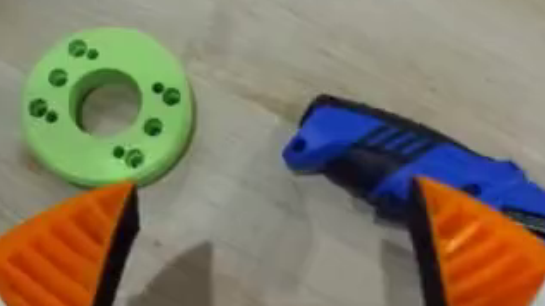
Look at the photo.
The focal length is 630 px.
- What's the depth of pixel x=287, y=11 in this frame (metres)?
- 0.370 m
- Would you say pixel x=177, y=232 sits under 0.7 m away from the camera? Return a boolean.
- true
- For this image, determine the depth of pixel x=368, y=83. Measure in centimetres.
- 36.1 cm
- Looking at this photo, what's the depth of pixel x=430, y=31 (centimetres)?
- 37.3 cm
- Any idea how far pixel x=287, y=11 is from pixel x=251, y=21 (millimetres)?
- 22 mm
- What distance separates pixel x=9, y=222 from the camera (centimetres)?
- 32.4 cm
